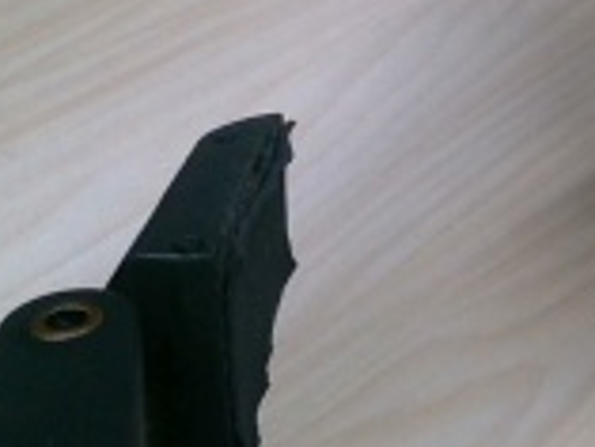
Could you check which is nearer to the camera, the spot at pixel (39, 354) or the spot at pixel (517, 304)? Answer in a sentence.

Comparing the spot at pixel (39, 354) and the spot at pixel (517, 304), the smaller distance from the camera belongs to the spot at pixel (39, 354).

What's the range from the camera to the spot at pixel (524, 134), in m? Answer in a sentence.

Relative to the camera, the spot at pixel (524, 134) sits at a depth of 0.300 m.

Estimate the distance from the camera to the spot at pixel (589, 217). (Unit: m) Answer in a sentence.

The z-distance from the camera to the spot at pixel (589, 217) is 0.288 m.

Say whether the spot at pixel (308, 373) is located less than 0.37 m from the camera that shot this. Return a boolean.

true

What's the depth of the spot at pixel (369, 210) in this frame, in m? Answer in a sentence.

Along the camera's viewing axis, the spot at pixel (369, 210) is 0.285 m out.

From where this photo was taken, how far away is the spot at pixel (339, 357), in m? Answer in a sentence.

The spot at pixel (339, 357) appears at a camera distance of 0.265 m.

